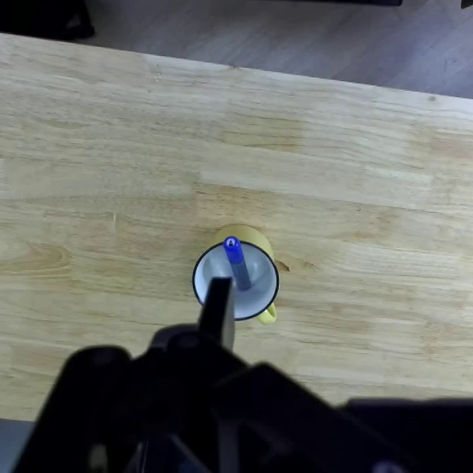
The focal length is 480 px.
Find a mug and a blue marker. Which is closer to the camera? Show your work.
Mug: at (254, 299), depth ≈ 55.2 cm
Blue marker: at (230, 242), depth ≈ 49.9 cm
Depths: 49.9 < 55.2
Closer to the camera: blue marker
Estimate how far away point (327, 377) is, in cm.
67.6
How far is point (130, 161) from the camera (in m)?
0.57
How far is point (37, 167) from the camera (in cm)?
57.3
